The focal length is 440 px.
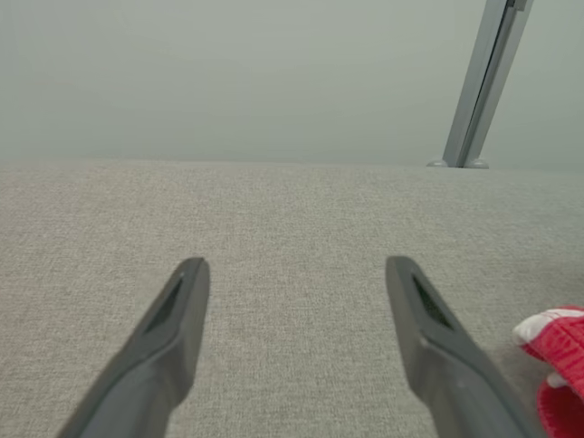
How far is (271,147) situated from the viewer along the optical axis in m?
0.70

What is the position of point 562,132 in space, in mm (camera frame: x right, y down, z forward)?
(446, -143, 717)

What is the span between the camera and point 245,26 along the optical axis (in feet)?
2.00

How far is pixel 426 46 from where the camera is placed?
0.63 meters

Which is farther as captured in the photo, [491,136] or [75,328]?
[491,136]

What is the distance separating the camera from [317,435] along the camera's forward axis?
180 mm

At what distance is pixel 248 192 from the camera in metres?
0.36

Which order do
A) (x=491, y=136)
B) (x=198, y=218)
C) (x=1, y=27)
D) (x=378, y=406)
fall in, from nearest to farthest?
(x=378, y=406)
(x=198, y=218)
(x=1, y=27)
(x=491, y=136)

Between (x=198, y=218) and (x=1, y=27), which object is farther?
(x=1, y=27)

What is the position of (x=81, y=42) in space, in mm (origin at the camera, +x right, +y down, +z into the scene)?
(-281, -236, 611)

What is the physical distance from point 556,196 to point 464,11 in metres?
0.35

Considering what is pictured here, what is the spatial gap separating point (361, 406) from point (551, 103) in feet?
2.23

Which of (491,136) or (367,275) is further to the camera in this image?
(491,136)

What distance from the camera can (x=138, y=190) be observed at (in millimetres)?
356

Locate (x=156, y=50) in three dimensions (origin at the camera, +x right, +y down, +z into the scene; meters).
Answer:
(-0.184, -0.229, 0.619)

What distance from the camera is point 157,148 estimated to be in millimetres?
697

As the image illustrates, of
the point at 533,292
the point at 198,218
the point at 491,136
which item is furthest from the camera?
the point at 491,136

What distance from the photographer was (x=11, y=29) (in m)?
0.60

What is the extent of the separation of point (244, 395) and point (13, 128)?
65.0cm

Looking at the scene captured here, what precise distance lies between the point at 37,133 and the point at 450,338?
73.8cm

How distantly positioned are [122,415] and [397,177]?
0.36 meters

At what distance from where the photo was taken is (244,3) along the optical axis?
59.2cm

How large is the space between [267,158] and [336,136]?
0.11m
